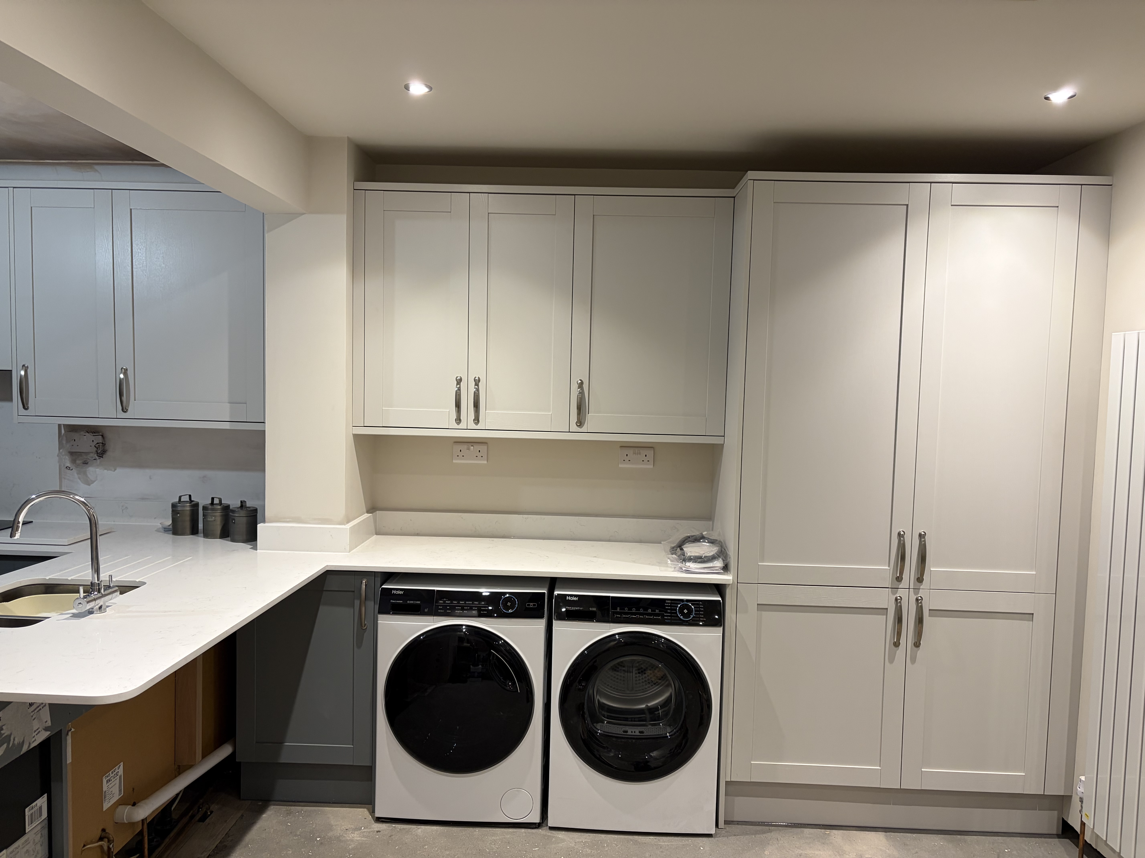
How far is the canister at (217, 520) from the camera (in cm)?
354.8
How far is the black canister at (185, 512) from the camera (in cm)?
359.6
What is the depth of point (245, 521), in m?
3.434
